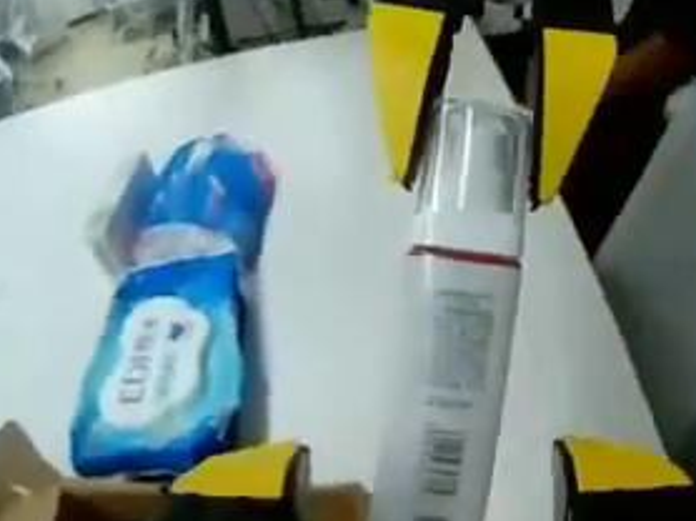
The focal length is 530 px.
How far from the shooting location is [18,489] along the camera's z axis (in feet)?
0.833

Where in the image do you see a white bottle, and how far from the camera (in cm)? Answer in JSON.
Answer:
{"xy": [439, 392], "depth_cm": 11.2}

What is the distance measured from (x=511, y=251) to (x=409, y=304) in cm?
2.7

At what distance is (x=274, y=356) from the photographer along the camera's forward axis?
364 mm

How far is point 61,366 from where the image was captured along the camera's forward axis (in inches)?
15.44

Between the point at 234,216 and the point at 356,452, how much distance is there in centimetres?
21.8

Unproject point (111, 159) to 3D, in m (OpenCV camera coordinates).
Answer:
(-0.306, -0.121, 0.620)

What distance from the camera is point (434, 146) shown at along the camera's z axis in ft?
0.416

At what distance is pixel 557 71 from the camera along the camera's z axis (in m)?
0.121

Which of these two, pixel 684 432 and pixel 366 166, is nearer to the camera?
pixel 684 432

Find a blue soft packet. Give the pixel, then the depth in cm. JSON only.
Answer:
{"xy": [176, 316], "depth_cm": 36.1}

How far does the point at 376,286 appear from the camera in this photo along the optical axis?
39.2cm

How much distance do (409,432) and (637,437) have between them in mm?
225

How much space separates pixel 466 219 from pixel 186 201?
34.3 cm

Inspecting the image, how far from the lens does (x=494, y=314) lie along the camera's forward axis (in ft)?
0.378

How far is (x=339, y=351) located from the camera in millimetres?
357

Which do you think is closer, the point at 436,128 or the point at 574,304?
the point at 436,128

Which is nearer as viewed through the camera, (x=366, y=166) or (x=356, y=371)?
(x=356, y=371)

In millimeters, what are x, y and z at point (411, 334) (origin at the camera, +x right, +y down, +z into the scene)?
(14, 16, 117)
